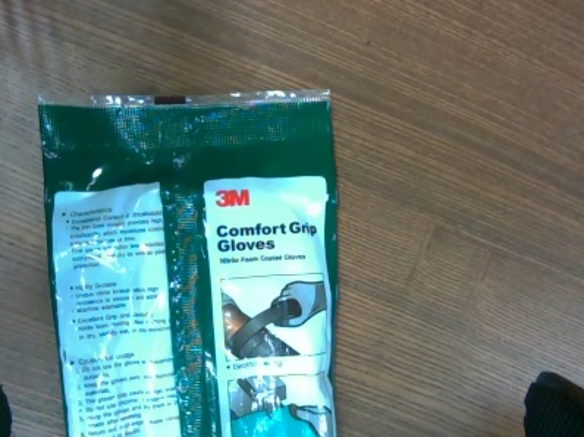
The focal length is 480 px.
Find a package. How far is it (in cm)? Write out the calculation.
Position in the image: (191, 178)
Edge pixels: (53, 300), (336, 293)
Apparent size = sqrt((336 - 53)**2 + (300 - 293)**2) = 283 px
True size ~ 13.3 cm
Distance = focal length * true size / apparent size = 480 * 13.3 / 283 = 22.6 cm
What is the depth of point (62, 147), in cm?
22.5
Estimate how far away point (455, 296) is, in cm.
26.0
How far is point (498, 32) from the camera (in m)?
0.273
